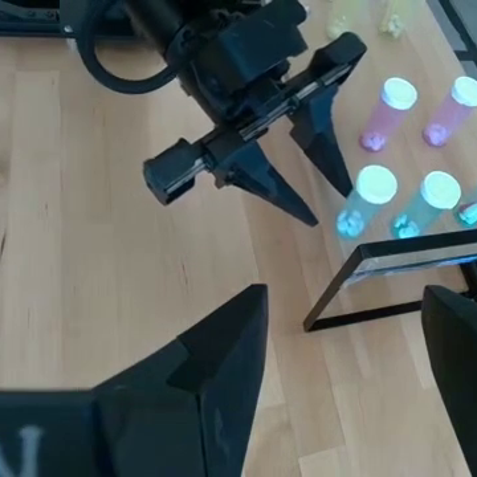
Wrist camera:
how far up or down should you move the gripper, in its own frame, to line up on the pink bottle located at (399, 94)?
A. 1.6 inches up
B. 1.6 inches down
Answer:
A. 1.6 inches up
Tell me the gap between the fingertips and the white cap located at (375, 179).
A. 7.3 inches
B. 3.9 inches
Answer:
A. 7.3 inches
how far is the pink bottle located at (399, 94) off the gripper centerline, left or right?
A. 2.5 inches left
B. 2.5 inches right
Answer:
B. 2.5 inches right
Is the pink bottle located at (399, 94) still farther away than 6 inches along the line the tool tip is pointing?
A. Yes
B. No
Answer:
A. Yes
